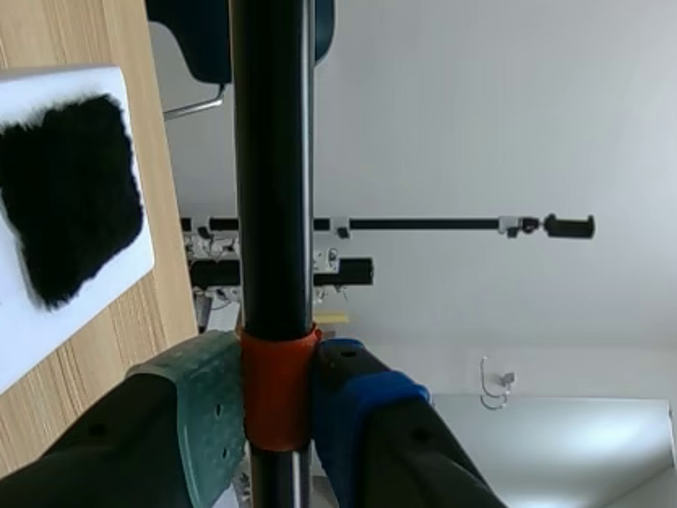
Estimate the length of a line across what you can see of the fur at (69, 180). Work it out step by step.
True span ≈ 7.2 cm
Edge pixels: (45, 110), (100, 269)
Apparent span = √((100 - 45)² + (269 - 110)²) = 168 px
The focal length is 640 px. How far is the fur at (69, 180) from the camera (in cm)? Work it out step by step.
Depth = focal length · true span / apparent span = 640 · 7.2 / 168 = 27.4 cm
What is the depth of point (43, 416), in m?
0.402
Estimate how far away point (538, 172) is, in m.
1.710
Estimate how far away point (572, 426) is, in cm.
242.9
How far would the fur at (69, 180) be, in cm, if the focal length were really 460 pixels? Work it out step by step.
Depth = focal length · true span / apparent span = 460 · 7.2 / 168 = 19.7 cm
